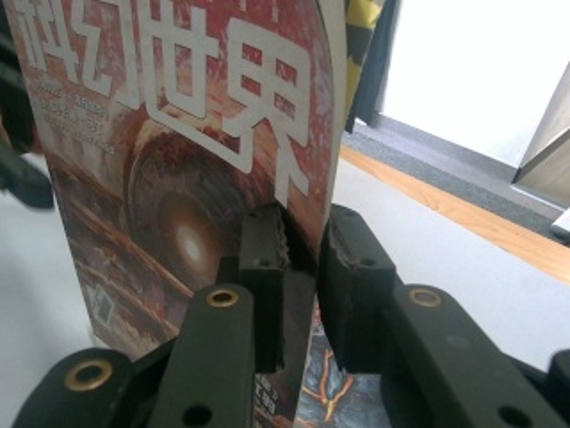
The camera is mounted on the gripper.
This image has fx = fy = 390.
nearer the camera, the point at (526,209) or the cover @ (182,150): The cover @ (182,150)
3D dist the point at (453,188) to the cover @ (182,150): 176.4 centimetres
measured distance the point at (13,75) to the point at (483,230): 49.7 centimetres
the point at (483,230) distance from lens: 49.0 centimetres
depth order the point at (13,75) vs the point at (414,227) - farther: The point at (414,227)
